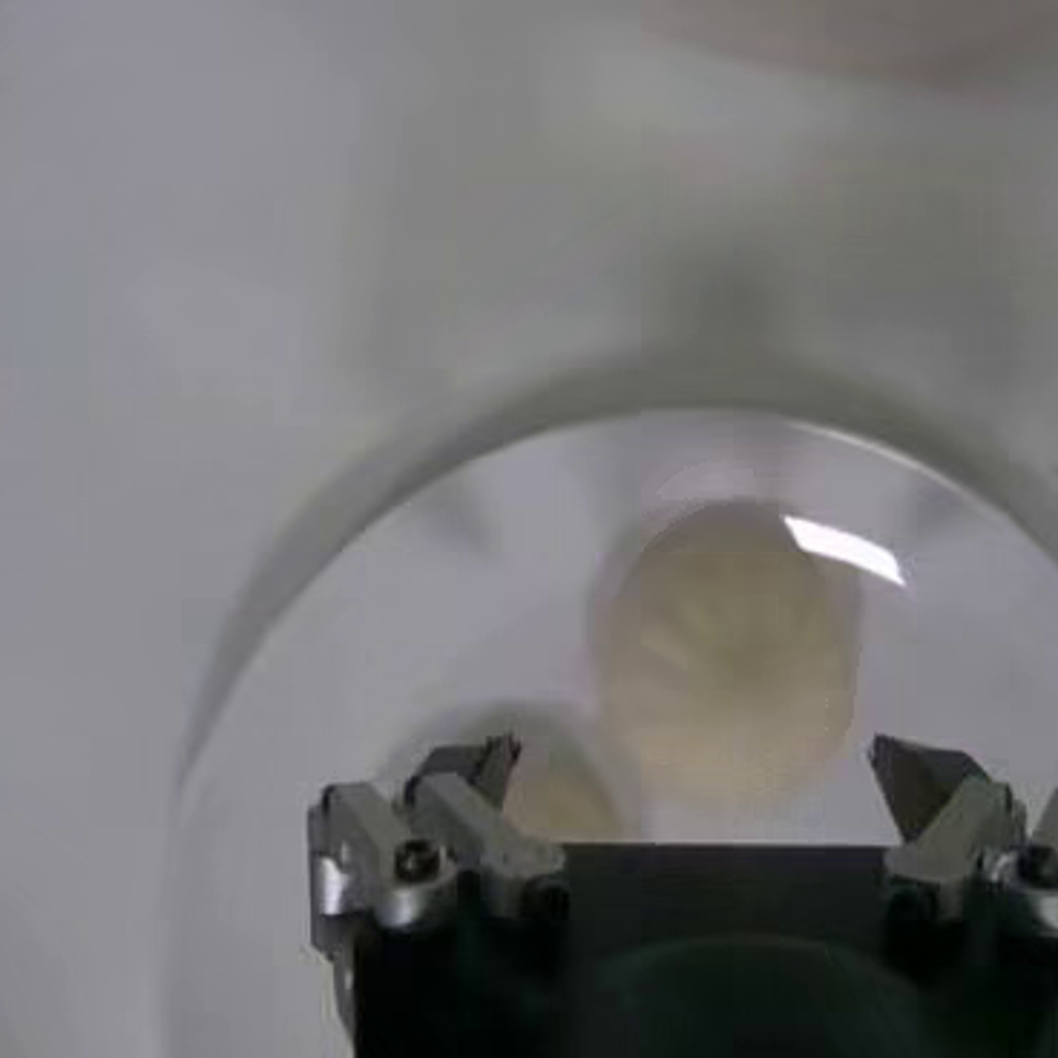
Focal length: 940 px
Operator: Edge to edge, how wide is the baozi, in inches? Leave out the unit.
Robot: 3.3
